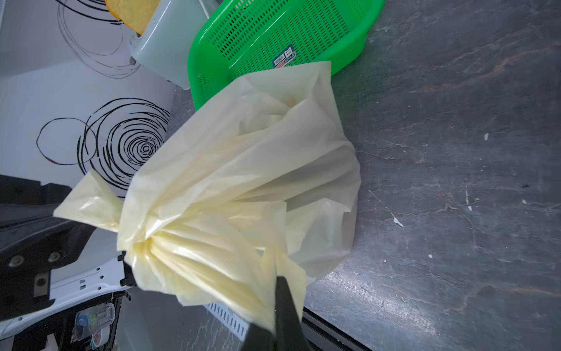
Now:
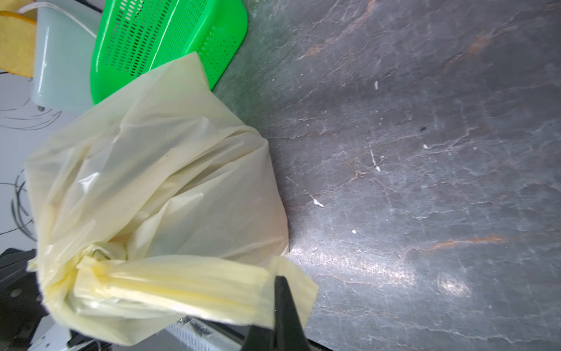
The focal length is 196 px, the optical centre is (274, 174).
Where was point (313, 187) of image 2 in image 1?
[396, 207]
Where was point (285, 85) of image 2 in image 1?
[388, 111]
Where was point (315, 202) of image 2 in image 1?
[395, 220]
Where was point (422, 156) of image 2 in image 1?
[518, 209]
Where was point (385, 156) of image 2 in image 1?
[480, 199]
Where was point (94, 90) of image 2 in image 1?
[190, 62]
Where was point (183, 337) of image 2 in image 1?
[213, 308]
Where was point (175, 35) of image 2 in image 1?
[278, 34]
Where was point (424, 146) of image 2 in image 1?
[523, 201]
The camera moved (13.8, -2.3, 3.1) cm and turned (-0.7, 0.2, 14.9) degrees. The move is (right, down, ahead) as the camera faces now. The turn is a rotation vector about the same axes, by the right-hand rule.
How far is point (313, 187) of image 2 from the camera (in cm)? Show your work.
Same point in image 1: (396, 207)
Lens distortion: small
With the camera's turn undone = (396, 207) rotated by (0.7, -0.2, -14.9) degrees = (399, 172)
Shift in x = 399 - 313 = 86 px
Pixels from centre = 399 - 274 = 125 px
Depth = (focal length * move right - pixels from centre * move ahead) / shift = (196 * 13.8 - 125 * 3.1) / 86 = (2704.8 - 387.5) / 86 = 2317.3 / 86 = 26.9 cm
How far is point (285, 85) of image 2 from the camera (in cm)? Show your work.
Same point in image 1: (388, 111)
Lens distortion: small, but non-square pixels can throw off triangulation
Depth by eye ≈ 28.7 cm
